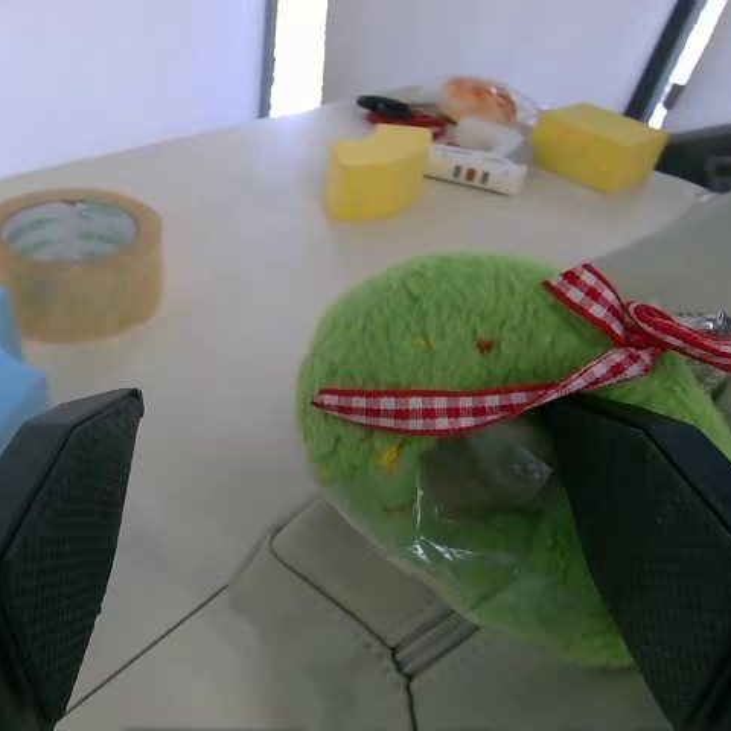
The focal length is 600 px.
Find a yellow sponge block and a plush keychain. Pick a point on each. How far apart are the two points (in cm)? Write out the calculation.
Yellow sponge block: at (375, 174), depth ≈ 45.8 cm
Plush keychain: at (443, 351), depth ≈ 9.9 cm
Difference across the image ≈ 15.3 cm
Depth difference = 45.8 − 9.9 = 35.9 cm
Total distance = √(difference across the image² + depth difference²) = √(15.3² + 35.9²) = 39.0 cm
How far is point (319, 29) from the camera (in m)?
0.811
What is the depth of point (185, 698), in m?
0.197
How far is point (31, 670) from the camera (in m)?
0.063
